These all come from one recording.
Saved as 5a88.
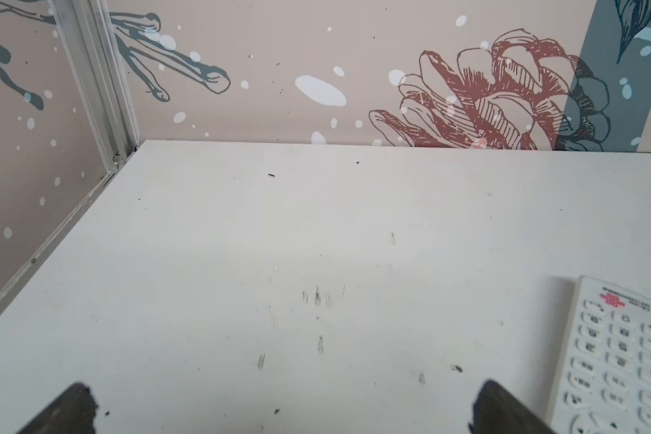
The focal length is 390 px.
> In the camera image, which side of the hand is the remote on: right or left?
right
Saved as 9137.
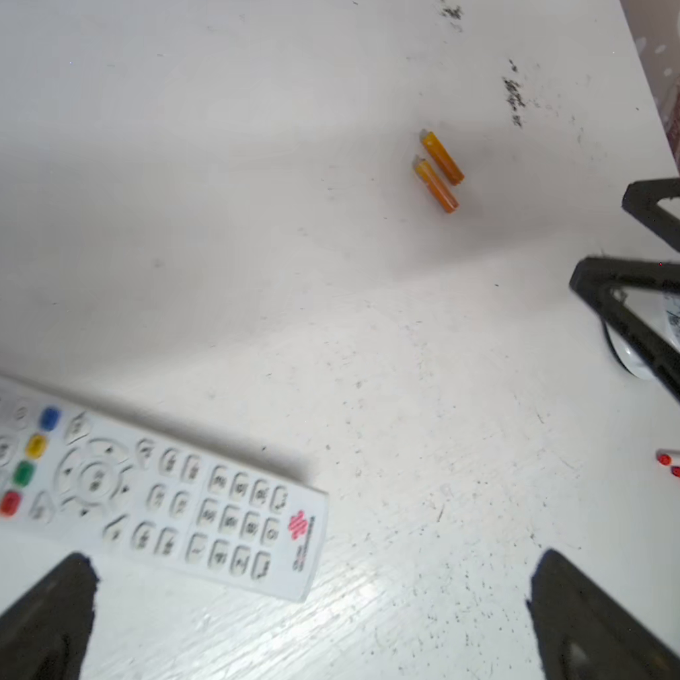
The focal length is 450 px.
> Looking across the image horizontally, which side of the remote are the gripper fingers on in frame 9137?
right
